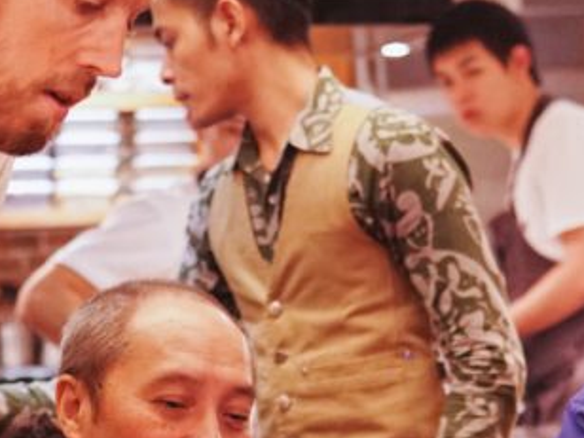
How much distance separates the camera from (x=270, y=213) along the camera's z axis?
2.94 m

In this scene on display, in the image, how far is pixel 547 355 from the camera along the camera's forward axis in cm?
486

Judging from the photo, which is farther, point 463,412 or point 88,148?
point 88,148

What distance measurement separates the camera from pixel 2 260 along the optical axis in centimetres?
744

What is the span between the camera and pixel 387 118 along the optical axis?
2.85 metres

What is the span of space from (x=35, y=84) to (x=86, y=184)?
17.7 ft

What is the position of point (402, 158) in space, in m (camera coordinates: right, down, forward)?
(0.15, -0.08, 2.79)

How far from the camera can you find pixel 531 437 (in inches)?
156

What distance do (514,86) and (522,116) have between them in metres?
0.08

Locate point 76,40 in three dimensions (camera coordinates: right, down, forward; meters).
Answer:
(-0.19, -0.16, 1.82)

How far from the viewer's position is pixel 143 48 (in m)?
6.99

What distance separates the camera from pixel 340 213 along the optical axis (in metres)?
2.85

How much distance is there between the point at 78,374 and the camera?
2.19 m

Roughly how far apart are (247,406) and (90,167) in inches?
198

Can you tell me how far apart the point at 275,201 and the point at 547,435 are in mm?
1262

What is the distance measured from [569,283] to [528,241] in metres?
0.40

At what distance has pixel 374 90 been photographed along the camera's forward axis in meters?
7.28

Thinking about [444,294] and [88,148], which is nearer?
[444,294]

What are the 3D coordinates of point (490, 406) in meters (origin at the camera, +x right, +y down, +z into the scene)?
(0.27, 0.25, 2.74)

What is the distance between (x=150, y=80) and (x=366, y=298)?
4.24 m
